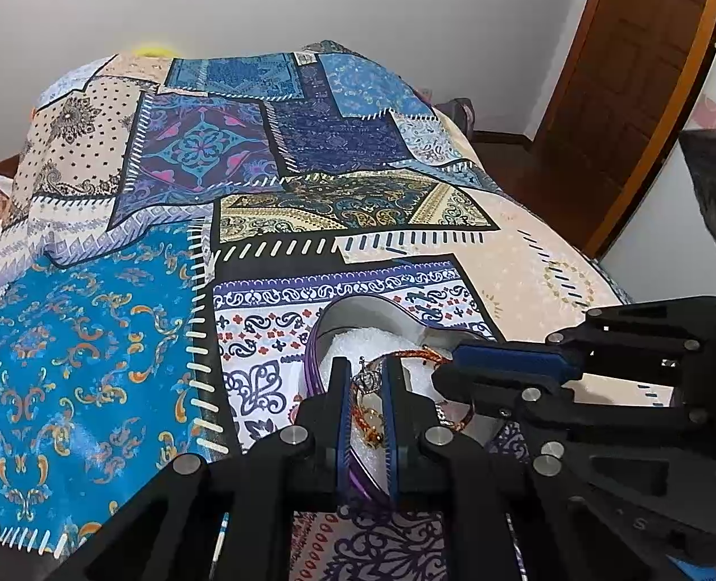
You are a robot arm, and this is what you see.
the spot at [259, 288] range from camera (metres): 0.20
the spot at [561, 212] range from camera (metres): 1.55
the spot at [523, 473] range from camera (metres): 0.07
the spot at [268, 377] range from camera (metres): 0.17
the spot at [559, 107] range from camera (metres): 1.57
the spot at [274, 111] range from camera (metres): 0.50
